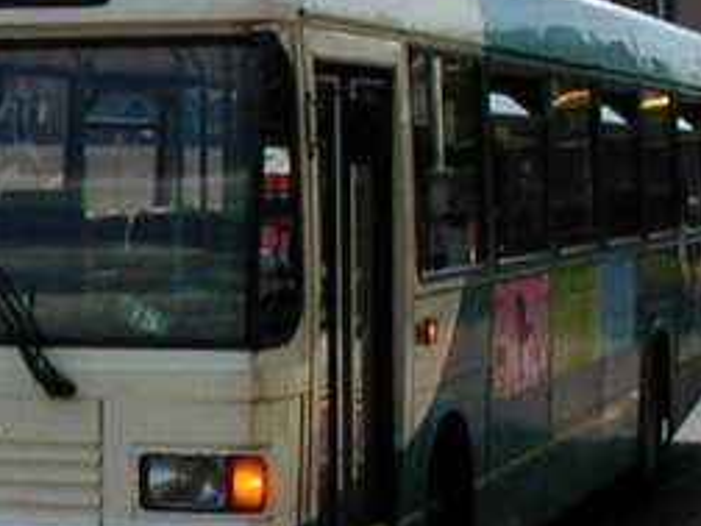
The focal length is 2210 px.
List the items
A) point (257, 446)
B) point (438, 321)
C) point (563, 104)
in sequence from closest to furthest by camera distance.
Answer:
point (257, 446) < point (438, 321) < point (563, 104)

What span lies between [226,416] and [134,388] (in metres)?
0.30

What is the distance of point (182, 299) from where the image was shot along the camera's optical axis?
6.73 metres

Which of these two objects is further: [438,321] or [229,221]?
[438,321]

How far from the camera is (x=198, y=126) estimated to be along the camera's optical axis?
677cm

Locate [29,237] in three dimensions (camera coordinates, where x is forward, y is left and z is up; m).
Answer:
(6.85, 0.99, 0.08)

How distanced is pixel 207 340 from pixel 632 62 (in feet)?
20.6

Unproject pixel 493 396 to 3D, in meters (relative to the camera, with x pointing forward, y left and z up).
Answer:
(9.34, -0.61, -0.57)

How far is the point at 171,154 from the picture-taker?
6.77 meters

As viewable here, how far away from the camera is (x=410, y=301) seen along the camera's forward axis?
26.4ft

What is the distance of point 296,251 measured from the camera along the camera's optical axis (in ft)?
22.7

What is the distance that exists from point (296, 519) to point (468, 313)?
219cm

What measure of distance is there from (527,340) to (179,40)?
3518 mm

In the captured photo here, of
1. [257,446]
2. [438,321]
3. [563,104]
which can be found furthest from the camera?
[563,104]

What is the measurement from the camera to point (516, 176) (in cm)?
978

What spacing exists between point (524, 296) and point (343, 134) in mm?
2558

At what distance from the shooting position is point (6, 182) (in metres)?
6.89

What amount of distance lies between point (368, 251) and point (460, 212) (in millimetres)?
1171

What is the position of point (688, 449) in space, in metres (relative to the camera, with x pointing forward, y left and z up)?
(16.00, -2.45, -1.35)

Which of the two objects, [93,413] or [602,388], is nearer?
[93,413]

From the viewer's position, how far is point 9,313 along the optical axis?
6832 millimetres

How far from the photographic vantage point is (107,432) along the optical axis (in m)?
6.71

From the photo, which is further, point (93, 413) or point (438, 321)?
point (438, 321)
